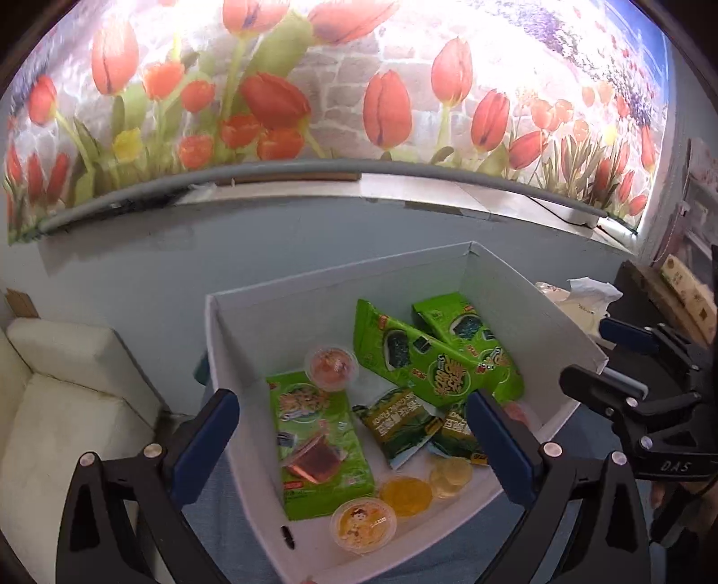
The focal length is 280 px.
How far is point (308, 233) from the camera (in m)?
0.379
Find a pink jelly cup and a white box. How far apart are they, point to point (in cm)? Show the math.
Pink jelly cup: at (331, 365), depth ~ 26.1 cm
White box: at (507, 287), depth ~ 26.4 cm
Difference in the image plane ~ 20.1 cm
Depth difference = 26.4 - 26.1 = 0.3 cm
Distance = sqrt(difference in the image plane**2 + depth difference**2) = sqrt(20.1**2 + 0.3**2) = 20.1 cm
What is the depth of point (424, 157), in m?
0.308
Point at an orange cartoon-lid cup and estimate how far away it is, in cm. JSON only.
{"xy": [363, 525], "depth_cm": 15.4}
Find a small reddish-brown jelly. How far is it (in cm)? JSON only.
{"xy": [312, 462], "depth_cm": 19.8}
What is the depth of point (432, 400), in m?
0.253
